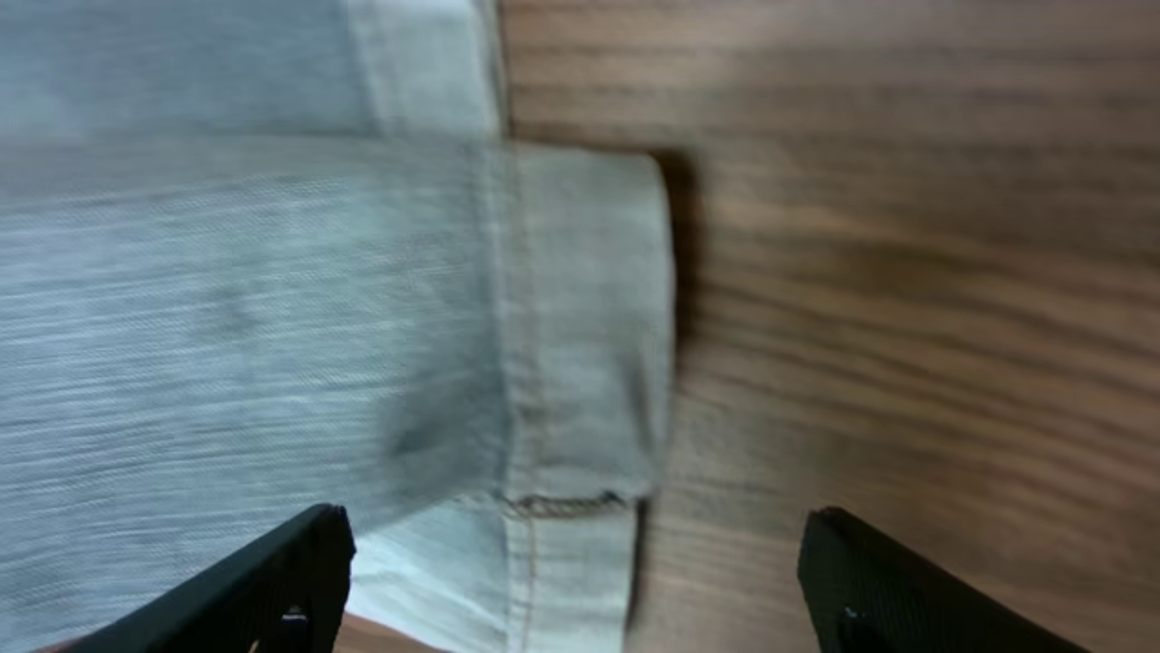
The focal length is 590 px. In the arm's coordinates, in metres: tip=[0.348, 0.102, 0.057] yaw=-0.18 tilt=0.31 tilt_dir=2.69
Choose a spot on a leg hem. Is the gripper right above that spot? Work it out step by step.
Leg hem: pixel (580, 327)
Where the gripper would land: (649, 377)
Offset right in the image ≈ -0.018 m
Offset up in the image ≈ 0.012 m
Image right, in the arm's axes = (cos(yaw), sin(yaw)) = (cos(-0.18), sin(-0.18)) = (0.984, -0.179)
Image up, in the arm's axes = (-sin(yaw), cos(yaw)) = (0.179, 0.984)
Move = offset right · image right + offset up · image up = -0.018 · (0.984, -0.179) + 0.012 · (0.179, 0.984) = (-0.016, 0.015) m
New position = tip + move = (0.348, 0.102) + (-0.016, 0.015) = (0.332, 0.117) m
Distance to move = √((-0.016)² + 0.015²) = 0.022 m
Lined up (within 0.02 m)? 0.022 ≥ 0.02, so no
